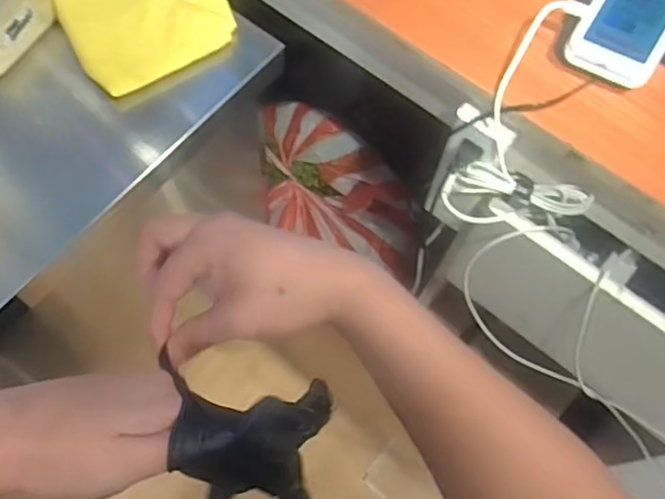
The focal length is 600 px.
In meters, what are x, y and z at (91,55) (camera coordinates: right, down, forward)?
(-0.272, -0.214, 0.665)

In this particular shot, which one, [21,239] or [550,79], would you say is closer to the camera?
[550,79]

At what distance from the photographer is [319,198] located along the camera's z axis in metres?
1.11

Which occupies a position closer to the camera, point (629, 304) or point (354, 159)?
point (629, 304)

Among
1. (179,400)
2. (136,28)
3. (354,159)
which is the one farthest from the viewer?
(354,159)

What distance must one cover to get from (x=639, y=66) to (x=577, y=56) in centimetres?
5.3

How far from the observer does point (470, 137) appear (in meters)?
0.65

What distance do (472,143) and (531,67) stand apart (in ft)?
0.28

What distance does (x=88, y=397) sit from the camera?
28.1 centimetres

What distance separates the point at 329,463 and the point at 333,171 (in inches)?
26.28

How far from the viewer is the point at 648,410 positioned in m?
0.75

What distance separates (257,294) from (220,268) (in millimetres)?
26

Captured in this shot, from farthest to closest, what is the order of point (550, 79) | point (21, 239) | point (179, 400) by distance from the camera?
point (21, 239) > point (550, 79) > point (179, 400)

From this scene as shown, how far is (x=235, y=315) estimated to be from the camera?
33.3 cm

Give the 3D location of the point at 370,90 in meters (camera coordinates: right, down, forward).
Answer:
(0.066, -0.299, 1.198)

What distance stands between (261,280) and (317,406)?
0.08 metres

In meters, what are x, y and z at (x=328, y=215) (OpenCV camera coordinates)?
(-0.012, -0.058, 1.110)

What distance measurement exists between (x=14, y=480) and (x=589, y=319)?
59.4cm

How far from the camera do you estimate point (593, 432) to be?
1.06 meters

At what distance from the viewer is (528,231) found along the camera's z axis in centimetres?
67.2

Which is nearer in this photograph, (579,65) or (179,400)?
(179,400)

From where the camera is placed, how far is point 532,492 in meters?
0.33

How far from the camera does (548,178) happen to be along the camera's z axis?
663mm
